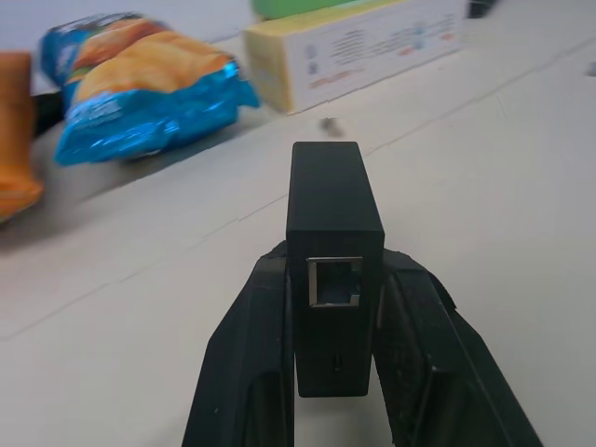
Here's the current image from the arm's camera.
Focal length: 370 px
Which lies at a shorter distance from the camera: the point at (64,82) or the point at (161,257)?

point at (161,257)

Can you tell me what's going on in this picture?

A black gripper is holding a dark rectangular block with a small square socket-like opening above a pale surface, with blurry packages in the background.

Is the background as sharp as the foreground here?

No, the background is noticeably blurrier than the foreground.

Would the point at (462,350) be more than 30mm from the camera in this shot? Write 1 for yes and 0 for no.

1

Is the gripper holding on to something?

Yes, it has a dark rectangular object between its fingers.

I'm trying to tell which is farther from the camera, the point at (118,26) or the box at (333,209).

point at (118,26)

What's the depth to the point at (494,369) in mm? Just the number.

60

